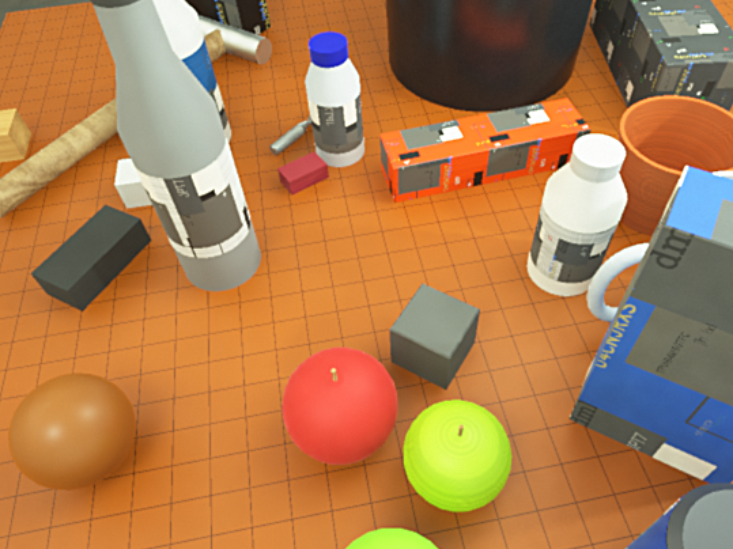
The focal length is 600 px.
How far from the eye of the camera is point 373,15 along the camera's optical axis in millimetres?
696

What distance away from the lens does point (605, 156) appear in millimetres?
358

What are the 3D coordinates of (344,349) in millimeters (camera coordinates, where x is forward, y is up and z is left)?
(354, -45, 13)

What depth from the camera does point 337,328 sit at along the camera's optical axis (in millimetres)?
431

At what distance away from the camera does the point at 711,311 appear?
0.254 meters

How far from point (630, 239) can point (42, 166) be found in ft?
1.625

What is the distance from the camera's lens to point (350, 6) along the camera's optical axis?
0.712 m

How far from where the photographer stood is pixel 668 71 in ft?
1.602

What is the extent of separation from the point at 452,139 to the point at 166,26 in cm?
23.8

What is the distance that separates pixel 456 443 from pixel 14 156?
0.491 m

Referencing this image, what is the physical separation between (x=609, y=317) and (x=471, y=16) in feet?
0.911

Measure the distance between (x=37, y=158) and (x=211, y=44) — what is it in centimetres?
21.5

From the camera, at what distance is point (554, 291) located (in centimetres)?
43.6

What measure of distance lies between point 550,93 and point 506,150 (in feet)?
0.440

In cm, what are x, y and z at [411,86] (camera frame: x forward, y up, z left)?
(59.4, 18.6, -4.5)

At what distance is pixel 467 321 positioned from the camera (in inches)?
14.85

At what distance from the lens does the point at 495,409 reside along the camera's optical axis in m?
0.385

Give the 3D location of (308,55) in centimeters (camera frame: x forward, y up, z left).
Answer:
(65.2, 23.7, 6.3)
